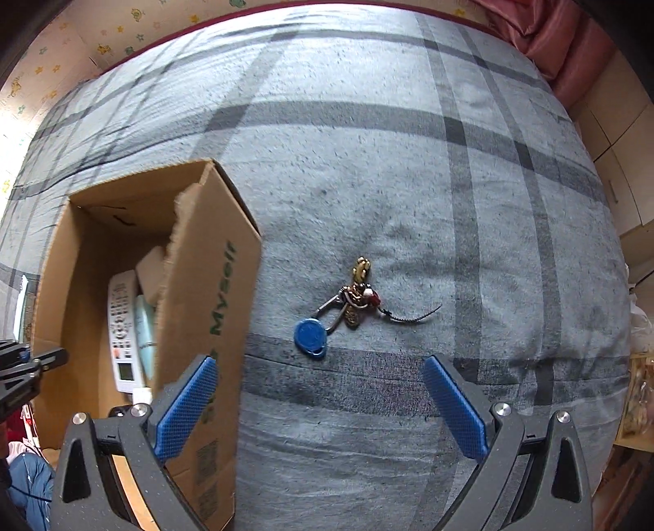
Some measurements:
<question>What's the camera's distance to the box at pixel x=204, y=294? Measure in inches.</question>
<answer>5.5in</answer>
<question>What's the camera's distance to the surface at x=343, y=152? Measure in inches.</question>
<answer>9.8in</answer>
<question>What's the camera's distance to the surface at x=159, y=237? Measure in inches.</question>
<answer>9.3in</answer>
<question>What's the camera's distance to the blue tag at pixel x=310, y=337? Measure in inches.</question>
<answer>8.1in</answer>
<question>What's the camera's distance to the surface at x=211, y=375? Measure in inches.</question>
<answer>3.9in</answer>
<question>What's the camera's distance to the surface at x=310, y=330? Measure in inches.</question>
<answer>8.1in</answer>
